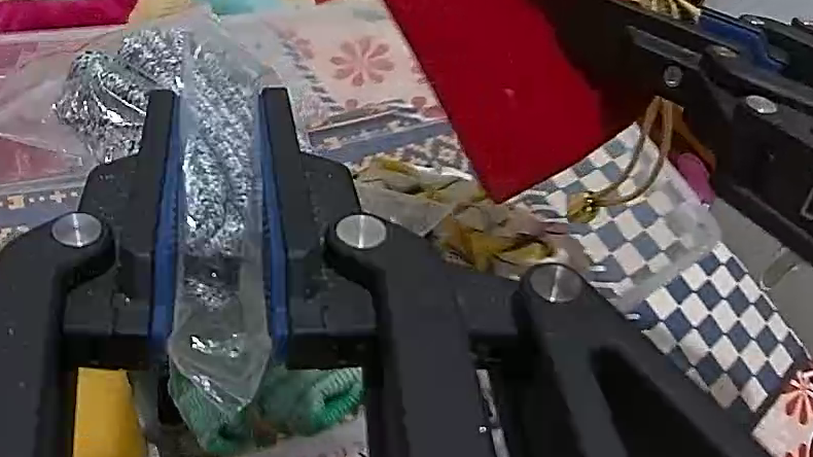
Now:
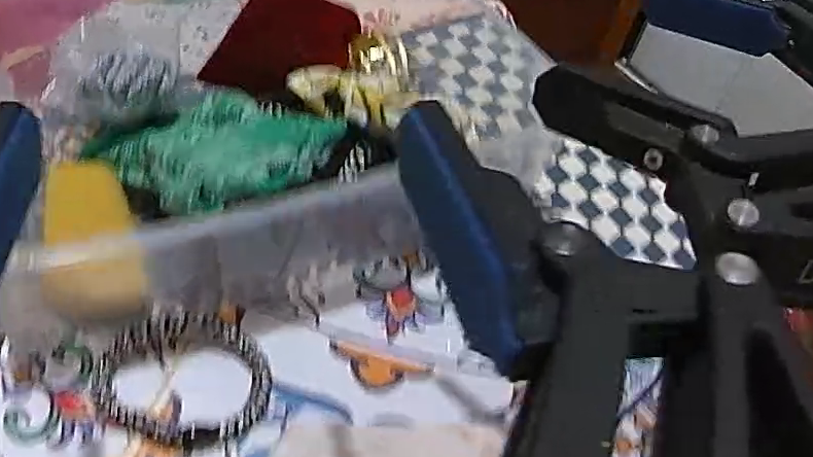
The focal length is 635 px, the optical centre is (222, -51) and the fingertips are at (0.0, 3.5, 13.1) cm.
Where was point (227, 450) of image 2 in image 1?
out of view
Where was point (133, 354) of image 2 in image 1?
out of view
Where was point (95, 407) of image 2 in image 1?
out of view
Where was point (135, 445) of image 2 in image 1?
out of view
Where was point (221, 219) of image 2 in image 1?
[250, 456]
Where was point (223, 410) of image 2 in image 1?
out of view
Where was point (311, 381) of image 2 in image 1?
out of view
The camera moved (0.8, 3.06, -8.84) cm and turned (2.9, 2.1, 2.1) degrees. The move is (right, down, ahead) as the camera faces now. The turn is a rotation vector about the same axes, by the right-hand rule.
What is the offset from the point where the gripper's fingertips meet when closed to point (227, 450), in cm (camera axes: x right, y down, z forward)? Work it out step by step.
In image 1: out of view, so can't triangulate
Depth by eye ≈ 17.4 cm
Right of the camera ≈ 0.2 cm
Down from the camera ≈ 17.9 cm
From the fingertips = (right, down, depth) - fingertips = (0.2, 17.9, 17.4) - (0.0, 3.5, 13.1) = (0.2, 14.4, 4.3) cm
Between the fingers? no
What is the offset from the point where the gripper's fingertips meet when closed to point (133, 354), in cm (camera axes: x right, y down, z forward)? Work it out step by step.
In image 1: out of view, so can't triangulate
Depth by eye ≈ 20.8 cm
Right of the camera ≈ -3.5 cm
Down from the camera ≈ 15.7 cm
From the fingertips = (right, down, depth) - fingertips = (-3.5, 15.7, 20.8) - (0.0, 3.5, 13.1) = (-3.5, 12.2, 7.7) cm
Between the fingers? no
